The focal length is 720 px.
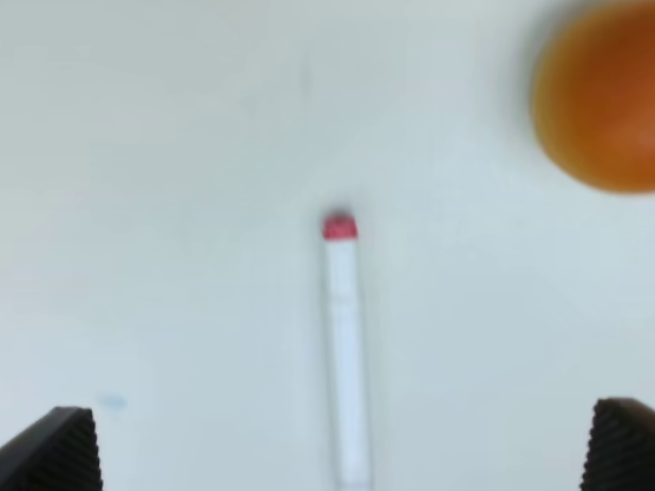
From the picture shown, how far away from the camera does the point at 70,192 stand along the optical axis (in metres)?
0.27

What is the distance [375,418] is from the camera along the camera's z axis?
0.30m

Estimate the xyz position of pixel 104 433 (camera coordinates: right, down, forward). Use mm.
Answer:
(-94, 79, 302)

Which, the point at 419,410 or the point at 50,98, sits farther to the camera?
the point at 419,410

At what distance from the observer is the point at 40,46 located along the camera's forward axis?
0.25 meters

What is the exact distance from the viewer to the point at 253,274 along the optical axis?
280 millimetres

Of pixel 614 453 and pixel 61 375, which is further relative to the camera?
pixel 61 375

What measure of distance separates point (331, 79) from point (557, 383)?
160 millimetres

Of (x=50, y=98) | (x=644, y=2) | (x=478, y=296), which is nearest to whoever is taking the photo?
(x=644, y=2)

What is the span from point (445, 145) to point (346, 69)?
4.7cm

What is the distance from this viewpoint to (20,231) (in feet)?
0.88

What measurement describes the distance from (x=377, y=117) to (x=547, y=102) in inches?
2.41

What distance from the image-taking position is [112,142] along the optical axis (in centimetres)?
25.9

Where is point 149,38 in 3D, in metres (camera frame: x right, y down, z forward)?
(-0.061, -0.071, 0.247)

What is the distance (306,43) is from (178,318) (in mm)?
117

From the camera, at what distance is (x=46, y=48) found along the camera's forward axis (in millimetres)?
246

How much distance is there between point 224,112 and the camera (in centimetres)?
25.7

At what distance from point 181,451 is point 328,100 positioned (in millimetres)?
161

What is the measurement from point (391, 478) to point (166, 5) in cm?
21.3

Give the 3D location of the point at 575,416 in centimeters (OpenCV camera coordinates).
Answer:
(10.6, 7.3, 31.2)

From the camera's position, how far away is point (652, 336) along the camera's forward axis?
11.88 inches

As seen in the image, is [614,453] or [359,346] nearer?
[614,453]

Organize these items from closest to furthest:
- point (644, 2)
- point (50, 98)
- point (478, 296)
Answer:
point (644, 2), point (50, 98), point (478, 296)
